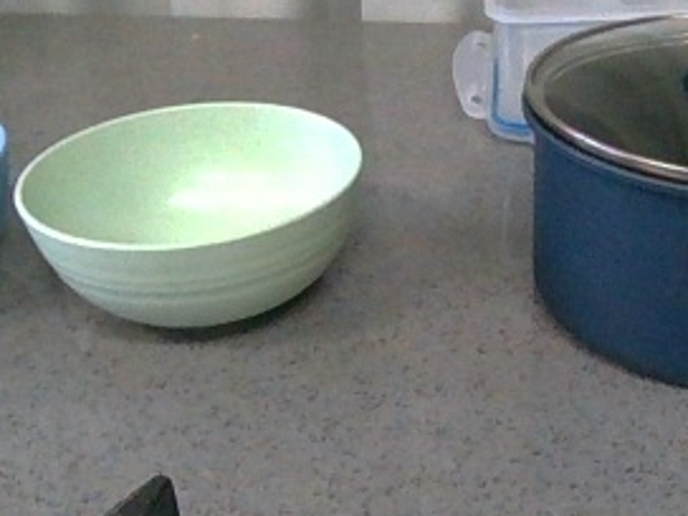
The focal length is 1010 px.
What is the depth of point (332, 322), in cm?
40.2
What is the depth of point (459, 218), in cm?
48.1
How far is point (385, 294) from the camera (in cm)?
42.1
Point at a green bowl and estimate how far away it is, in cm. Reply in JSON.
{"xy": [193, 216], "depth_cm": 45.0}
